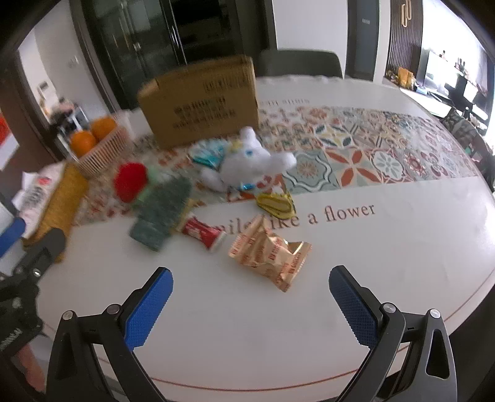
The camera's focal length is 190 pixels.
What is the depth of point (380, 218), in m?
0.251
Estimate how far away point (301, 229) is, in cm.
26.0
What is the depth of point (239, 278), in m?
0.233
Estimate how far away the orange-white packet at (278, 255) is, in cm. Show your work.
Real size ≈ 8.4 cm
Edges: (241, 233), (299, 269)
Size in pixels = sqrt((299 - 241)^2 + (269 - 233)^2) = 68 px
Distance = focal length * real size / size in pixels = 190 * 8.4 / 68 = 23.5 cm
